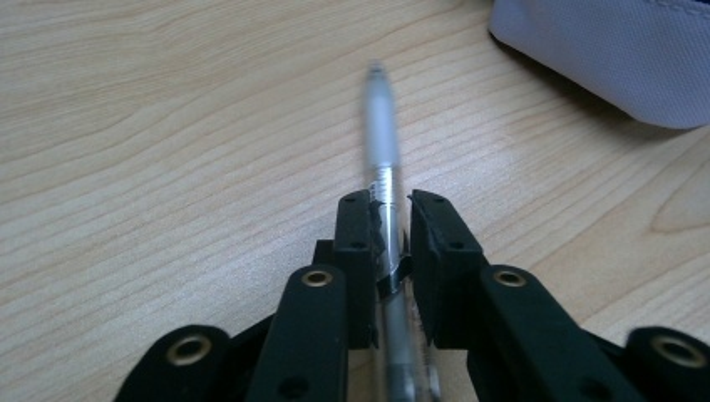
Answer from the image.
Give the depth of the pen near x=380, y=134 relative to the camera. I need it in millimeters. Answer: 128 mm
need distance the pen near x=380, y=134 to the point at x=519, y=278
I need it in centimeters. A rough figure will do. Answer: 7 cm
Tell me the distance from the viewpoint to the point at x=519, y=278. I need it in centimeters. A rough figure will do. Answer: 7 cm
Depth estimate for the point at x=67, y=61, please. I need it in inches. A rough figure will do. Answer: 6 in
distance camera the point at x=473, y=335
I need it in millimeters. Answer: 75 mm
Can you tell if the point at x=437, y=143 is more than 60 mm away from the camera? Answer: yes
